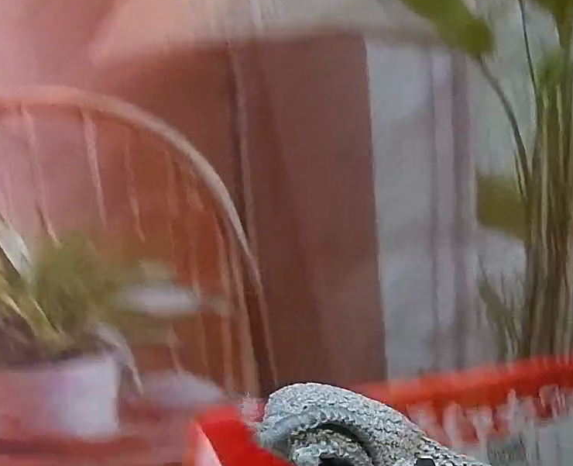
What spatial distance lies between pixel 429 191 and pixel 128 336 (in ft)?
0.99

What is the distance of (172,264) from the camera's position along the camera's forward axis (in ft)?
1.66

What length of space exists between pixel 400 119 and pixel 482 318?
212 millimetres

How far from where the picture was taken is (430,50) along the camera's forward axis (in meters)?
0.46

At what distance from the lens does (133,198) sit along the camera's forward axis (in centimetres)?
48.7

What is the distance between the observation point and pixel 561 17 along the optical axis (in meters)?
0.45

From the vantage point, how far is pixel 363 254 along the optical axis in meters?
0.52

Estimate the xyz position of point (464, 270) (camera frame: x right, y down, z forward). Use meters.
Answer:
(0.166, 0.033, 0.525)

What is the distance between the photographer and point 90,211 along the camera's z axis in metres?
0.49

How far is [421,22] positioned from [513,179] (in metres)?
0.16

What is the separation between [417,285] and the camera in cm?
53.1

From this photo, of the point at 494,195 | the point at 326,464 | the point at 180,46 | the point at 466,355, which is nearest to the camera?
the point at 326,464

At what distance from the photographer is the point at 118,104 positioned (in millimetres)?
464

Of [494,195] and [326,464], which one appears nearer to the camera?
[326,464]

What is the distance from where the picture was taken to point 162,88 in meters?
0.46

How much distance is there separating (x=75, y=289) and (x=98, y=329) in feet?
0.14

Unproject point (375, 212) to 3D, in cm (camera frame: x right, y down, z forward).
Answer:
(7.7, -1.9, 50.6)

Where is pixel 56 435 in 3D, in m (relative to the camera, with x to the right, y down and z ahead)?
(-0.248, 0.200, 0.550)

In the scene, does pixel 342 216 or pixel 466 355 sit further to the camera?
pixel 466 355

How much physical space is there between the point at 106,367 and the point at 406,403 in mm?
340

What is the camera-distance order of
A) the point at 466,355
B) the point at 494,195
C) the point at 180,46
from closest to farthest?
the point at 180,46, the point at 494,195, the point at 466,355

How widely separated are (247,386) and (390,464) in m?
0.43

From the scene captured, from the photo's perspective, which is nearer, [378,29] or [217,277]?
[378,29]
